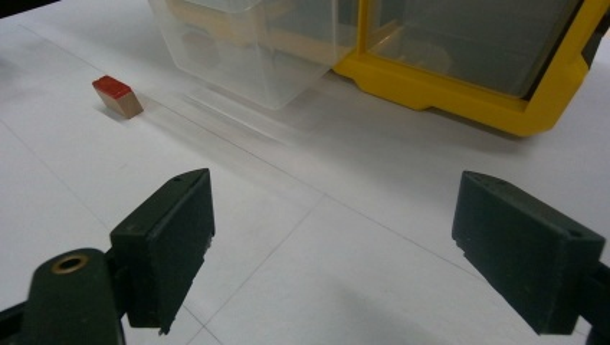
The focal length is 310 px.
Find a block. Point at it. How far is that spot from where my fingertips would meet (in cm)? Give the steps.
Where the fingertips would meet: at (329, 190), depth: about 11.2 cm
Block: at (120, 98), depth: about 23.9 cm
Ahead = object depth - fingertip depth = 23.9 - 11.2 = 12.7 cm
Right of the fingertips: about -15.0 cm
Down from the fingertips: about -6.3 cm
Distance = sqrt(ahead^2 + right^2 + down^2) = sqrt(12.7^2 + (-15.0)^2 + (-6.3)^2) = 20.6 cm
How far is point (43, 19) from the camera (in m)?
0.42
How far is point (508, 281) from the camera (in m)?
0.08
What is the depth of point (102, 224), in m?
0.18
